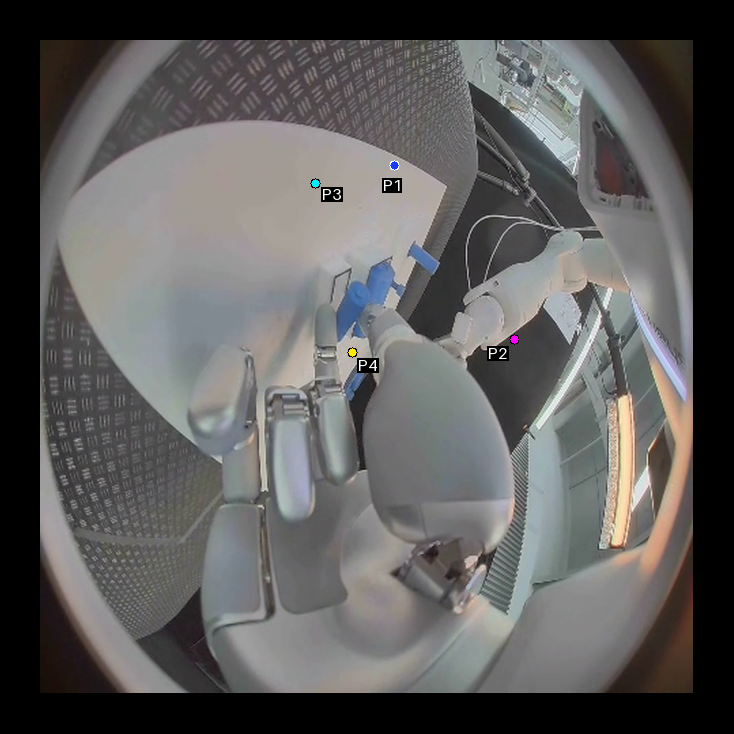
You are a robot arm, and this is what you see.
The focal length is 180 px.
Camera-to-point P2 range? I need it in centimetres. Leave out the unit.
82.1
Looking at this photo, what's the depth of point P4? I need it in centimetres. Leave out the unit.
28.5
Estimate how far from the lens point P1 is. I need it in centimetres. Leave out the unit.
10.7
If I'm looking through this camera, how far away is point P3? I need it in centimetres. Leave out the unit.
7.1
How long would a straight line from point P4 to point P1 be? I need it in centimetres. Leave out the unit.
21.1
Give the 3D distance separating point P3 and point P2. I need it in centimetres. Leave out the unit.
117.1
